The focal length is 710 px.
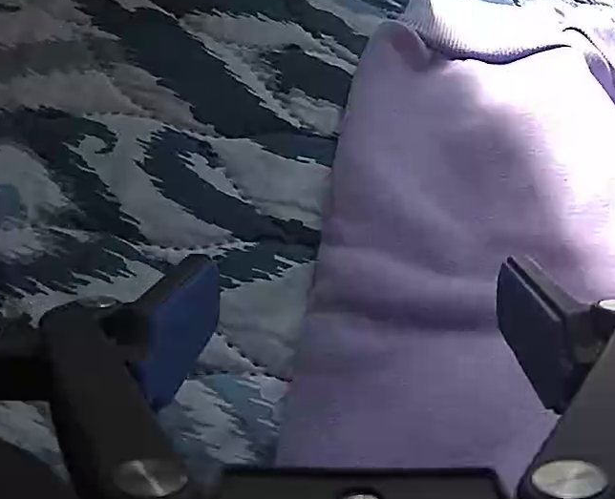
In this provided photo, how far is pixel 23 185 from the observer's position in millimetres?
207

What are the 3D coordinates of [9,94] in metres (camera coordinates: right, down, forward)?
(-0.100, -0.048, 0.219)

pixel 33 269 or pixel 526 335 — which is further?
pixel 33 269

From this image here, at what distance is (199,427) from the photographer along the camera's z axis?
0.193 m

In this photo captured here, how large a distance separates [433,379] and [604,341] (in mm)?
101

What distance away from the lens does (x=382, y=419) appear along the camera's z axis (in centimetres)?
19.2

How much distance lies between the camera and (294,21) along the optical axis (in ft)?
0.944

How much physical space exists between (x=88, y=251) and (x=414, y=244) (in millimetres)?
99

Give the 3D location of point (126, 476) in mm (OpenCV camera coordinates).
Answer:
(-18, 23, 68)

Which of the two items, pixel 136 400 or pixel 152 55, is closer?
pixel 136 400

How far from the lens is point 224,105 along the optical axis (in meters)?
0.252

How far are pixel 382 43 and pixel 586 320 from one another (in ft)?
0.687

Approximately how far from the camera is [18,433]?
167 millimetres

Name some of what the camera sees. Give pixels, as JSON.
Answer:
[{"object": "lilac fleece garment", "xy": [559, 197]}]

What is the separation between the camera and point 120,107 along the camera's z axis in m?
0.234

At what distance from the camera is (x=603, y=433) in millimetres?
71

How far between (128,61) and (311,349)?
121 millimetres

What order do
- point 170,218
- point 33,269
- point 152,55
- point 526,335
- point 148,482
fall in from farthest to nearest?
point 152,55 > point 170,218 > point 33,269 > point 526,335 > point 148,482
